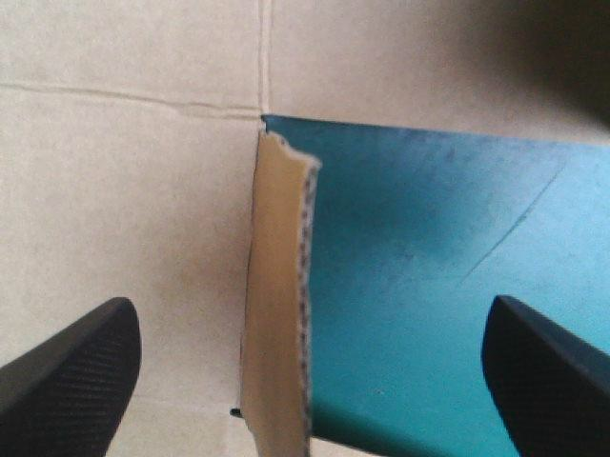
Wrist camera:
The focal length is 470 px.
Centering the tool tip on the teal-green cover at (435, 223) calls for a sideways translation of 4.0 cm right.
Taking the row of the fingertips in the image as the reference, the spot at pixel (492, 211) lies above it.
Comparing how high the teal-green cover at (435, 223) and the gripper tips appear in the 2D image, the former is higher.
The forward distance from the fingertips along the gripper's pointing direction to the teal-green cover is 3.5 cm.
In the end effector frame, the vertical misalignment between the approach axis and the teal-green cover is 1.6 cm up.
